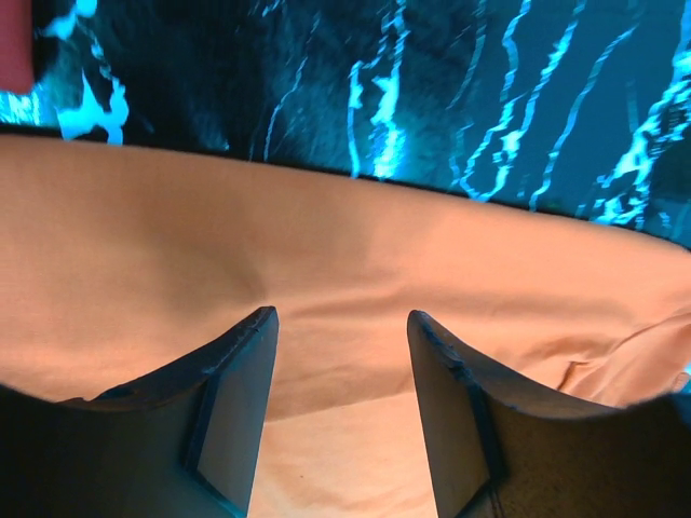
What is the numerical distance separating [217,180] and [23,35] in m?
0.058

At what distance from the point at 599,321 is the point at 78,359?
28.2 cm

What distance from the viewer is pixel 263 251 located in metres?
0.151

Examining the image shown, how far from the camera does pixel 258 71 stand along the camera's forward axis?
12.5 cm

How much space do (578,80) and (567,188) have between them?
53mm

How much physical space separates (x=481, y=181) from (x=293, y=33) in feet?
0.330

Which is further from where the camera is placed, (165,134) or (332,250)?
(332,250)

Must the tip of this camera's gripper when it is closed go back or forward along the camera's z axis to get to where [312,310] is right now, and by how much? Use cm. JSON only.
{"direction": "forward", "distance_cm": 2.3}

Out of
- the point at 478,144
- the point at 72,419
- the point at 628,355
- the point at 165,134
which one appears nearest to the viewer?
the point at 72,419

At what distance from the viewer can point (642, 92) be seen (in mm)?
197

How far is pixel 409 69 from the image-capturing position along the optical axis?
14.4cm

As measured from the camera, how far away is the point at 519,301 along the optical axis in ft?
0.739

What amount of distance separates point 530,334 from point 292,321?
0.149 metres

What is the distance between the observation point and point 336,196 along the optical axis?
155mm

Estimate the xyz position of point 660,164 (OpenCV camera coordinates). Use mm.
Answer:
(174, -55, 231)

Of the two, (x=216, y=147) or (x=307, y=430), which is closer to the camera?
(x=216, y=147)

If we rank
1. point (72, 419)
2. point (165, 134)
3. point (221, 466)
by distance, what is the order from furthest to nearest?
point (165, 134)
point (221, 466)
point (72, 419)

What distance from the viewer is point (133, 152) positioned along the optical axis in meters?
0.121

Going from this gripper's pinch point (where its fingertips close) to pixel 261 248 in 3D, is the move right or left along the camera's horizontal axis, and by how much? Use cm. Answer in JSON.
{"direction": "left", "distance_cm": 2.8}

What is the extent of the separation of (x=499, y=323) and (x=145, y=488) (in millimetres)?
200

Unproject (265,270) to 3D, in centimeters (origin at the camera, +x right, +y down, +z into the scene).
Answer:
(-3.0, 0.3, 15.4)

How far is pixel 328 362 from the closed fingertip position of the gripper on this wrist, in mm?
48

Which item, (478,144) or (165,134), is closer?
(165,134)

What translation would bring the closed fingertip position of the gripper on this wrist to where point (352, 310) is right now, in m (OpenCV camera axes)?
(0.004, 0.001, 0.030)

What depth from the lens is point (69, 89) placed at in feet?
0.355

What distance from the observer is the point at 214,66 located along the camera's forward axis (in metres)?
0.119

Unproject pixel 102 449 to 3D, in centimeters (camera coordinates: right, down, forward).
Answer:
(-2.9, 2.2, 4.9)
